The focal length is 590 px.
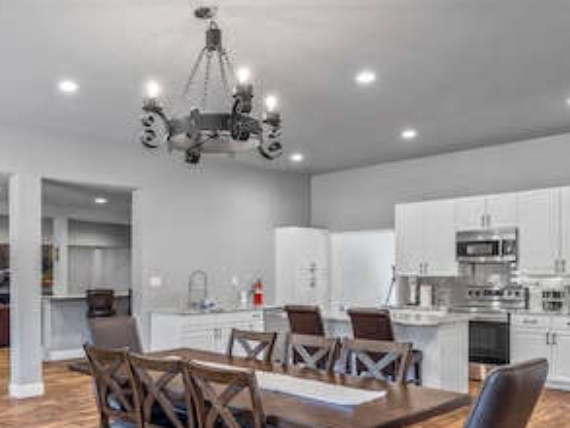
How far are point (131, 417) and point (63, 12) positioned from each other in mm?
2302

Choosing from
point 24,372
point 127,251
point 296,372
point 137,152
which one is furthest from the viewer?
point 127,251

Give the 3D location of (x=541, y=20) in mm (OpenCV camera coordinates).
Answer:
(1500, -1127, 3872)

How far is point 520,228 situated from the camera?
676 cm

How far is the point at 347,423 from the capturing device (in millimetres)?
2255

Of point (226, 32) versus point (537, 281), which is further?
point (537, 281)

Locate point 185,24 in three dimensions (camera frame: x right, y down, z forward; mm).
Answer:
(-609, -1121, 3646)

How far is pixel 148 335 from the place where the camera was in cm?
666

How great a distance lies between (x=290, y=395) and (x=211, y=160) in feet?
16.9

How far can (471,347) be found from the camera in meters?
6.69

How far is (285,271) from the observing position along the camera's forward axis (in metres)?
8.22

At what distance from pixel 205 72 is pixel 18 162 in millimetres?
2484

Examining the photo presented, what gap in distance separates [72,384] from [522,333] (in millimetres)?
4900

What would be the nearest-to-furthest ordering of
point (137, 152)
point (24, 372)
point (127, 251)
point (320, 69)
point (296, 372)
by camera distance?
point (296, 372) < point (320, 69) < point (24, 372) < point (137, 152) < point (127, 251)

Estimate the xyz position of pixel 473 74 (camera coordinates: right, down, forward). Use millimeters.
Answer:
(1399, -1027, 4827)

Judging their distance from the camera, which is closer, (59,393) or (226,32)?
(226,32)

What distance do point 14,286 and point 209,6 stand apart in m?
3.62

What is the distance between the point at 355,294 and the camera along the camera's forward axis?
8.38m

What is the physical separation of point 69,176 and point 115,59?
2341 millimetres

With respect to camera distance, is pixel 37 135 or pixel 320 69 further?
pixel 37 135

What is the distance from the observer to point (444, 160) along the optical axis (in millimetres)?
7812

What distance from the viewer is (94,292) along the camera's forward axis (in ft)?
26.9

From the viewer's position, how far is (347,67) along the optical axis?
453cm
